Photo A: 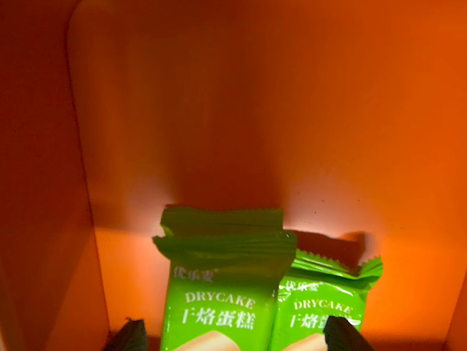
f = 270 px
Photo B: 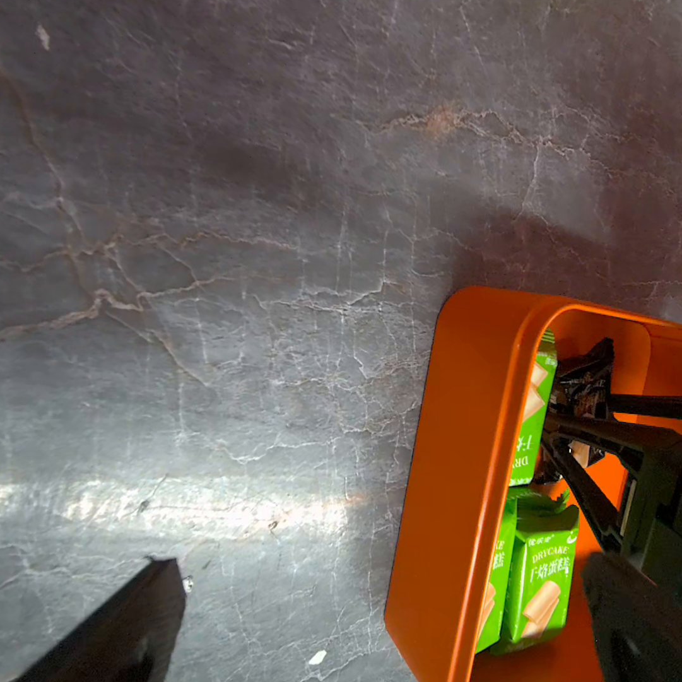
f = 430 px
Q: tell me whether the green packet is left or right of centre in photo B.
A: Right
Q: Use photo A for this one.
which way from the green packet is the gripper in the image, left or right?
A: Left
